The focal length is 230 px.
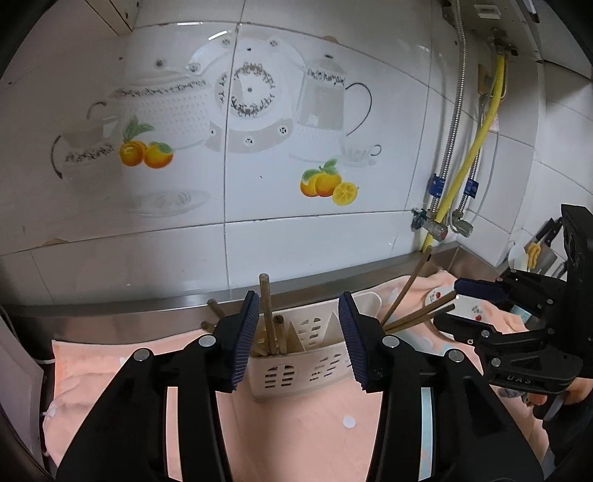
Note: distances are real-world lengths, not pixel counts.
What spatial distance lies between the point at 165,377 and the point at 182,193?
8.64 inches

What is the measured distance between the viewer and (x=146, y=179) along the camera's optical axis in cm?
20.8

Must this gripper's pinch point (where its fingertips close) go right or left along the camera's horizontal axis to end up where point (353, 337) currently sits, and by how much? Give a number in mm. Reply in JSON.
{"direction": "right", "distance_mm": 25}

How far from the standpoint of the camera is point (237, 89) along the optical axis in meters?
0.204

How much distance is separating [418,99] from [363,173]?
0.178 meters

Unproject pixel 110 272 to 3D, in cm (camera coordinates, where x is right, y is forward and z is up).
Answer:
(-25.8, 23.2, -4.5)

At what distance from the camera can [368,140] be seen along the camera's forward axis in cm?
30.2

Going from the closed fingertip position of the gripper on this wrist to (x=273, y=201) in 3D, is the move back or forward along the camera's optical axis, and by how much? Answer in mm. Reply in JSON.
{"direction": "forward", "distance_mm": 160}

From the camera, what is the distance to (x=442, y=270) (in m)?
0.572

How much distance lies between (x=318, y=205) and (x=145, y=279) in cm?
27.0

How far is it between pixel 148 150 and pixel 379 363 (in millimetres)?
268

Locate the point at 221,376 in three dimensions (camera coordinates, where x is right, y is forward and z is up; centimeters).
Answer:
(-2.7, 6.5, -4.7)

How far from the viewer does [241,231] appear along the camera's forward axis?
292mm

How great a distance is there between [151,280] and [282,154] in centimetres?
24.6

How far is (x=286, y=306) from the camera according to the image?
0.355m

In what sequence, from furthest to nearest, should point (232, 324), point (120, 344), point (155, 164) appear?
point (120, 344) > point (155, 164) > point (232, 324)

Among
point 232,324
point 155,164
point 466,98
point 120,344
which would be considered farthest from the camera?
point 466,98

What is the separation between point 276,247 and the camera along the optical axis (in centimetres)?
32.8

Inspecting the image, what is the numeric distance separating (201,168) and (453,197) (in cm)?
49.1

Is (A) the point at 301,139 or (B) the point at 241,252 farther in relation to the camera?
(B) the point at 241,252

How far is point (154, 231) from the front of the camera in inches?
9.46

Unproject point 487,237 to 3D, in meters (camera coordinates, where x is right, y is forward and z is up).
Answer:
(0.540, 0.488, 0.008)

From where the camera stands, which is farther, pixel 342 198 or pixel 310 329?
pixel 342 198

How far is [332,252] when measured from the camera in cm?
38.0

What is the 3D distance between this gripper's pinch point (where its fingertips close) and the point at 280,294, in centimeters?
21.9

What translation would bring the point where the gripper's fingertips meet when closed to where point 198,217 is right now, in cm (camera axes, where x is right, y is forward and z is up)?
(-12.2, 12.8, 6.2)

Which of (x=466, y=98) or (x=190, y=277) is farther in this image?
(x=466, y=98)
